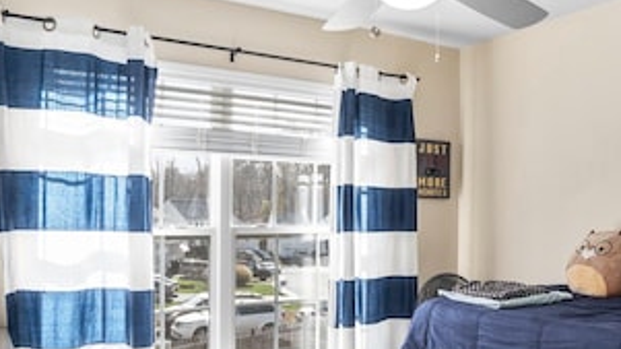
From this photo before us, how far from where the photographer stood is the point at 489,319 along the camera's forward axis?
2.27 m

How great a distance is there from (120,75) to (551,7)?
6.97ft

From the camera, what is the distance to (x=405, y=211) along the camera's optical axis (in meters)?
3.51

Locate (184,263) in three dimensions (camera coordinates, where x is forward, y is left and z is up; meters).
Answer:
(3.22, 0.62, -0.46)

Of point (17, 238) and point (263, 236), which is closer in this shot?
point (17, 238)

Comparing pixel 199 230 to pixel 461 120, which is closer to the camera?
pixel 199 230

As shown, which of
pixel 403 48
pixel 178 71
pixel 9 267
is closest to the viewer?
pixel 9 267

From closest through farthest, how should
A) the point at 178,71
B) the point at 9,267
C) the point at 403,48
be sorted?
the point at 9,267 < the point at 178,71 < the point at 403,48

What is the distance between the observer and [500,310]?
2.30 metres

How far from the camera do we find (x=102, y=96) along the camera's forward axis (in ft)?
9.54

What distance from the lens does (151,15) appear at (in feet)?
10.4

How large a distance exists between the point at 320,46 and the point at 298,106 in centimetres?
37

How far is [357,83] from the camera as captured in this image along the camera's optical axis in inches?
136

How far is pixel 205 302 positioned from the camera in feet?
10.6

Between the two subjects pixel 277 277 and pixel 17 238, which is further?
pixel 277 277

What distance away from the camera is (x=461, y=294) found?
2.58 m

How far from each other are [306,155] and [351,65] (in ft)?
1.78

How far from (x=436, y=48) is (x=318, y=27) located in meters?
0.81

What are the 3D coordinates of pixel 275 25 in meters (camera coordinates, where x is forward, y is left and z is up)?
(3.43, 0.16, 0.76)

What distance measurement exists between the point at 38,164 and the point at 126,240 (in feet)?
1.52

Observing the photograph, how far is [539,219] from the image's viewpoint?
338cm

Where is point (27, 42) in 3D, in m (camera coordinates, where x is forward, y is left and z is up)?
(2.83, 1.14, 0.52)

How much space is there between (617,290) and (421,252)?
135cm
